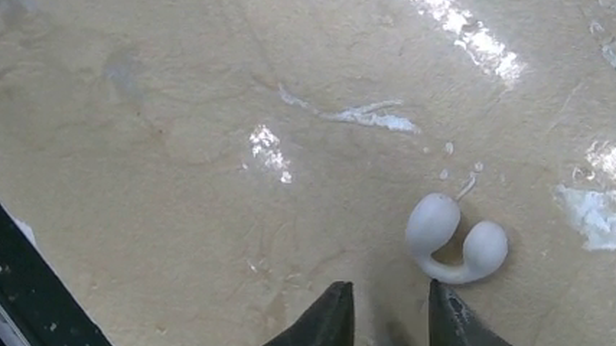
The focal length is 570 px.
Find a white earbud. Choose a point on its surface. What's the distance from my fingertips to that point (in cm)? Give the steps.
Where the fingertips would meet: at (389, 294), depth: about 14.9 cm
White earbud: at (433, 224), depth: about 15.6 cm
Forward = object depth - fingertip depth = 15.6 - 14.9 = 0.7 cm
Right of the fingertips: about 1.2 cm
Down from the fingertips: about -1.9 cm
Straight-line distance = sqrt(forward^2 + right^2 + down^2) = sqrt(0.7^2 + 1.2^2 + (-1.9)^2) = 2.4 cm
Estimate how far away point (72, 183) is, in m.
0.20
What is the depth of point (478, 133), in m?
0.16
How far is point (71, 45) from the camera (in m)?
0.20
